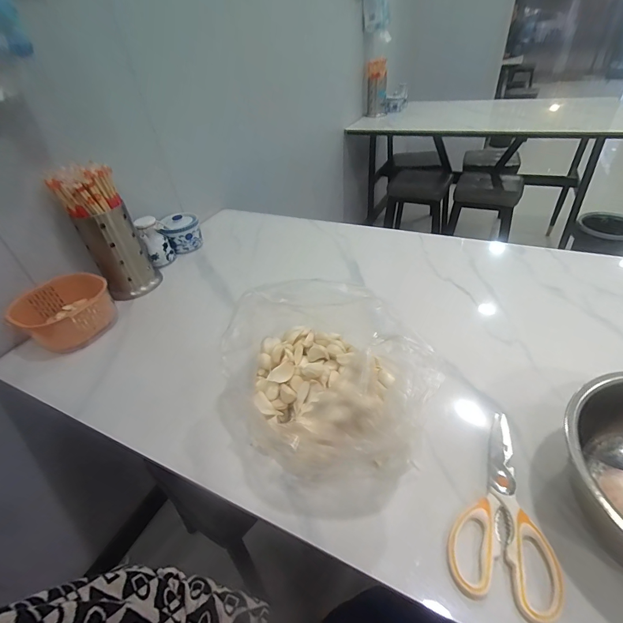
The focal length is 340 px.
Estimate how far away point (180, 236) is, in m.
0.83
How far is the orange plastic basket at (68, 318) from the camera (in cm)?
65.2
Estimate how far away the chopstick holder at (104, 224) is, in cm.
68.8
